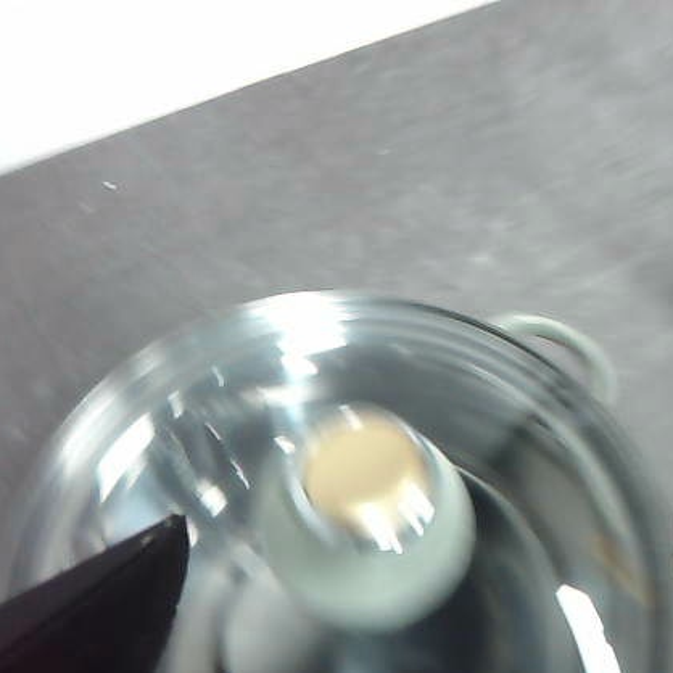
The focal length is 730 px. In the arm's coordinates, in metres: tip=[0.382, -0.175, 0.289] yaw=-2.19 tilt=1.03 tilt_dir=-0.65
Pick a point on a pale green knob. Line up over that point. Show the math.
Pale green knob: pixel (367, 512)
Spot straight below the gripper: below the image
Offset right in the image ≈ -0.017 m
Offset up in the image ≈ 0.047 m
Image right, in the arm's axes = (cos(yaw), sin(yaw)) = (cos(-2.19), sin(-2.19)) = (-0.580, -0.814)
Image up, in the arm's axes = (-sin(yaw), cos(yaw)) = (0.814, -0.580)
Move = offset right × image right + offset up × image up = -0.017 × (-0.580, -0.814) + 0.047 × (0.814, -0.580) = (0.048, -0.013) m
Target = tip + move = (0.382, -0.175) + (0.048, -0.013) = (0.430, -0.188) m
Distance to move = √(0.048² + (-0.013)²) = 0.050 m
Lined up to begin with (within 0.02 m)? 0.050 ≥ 0.02, so no
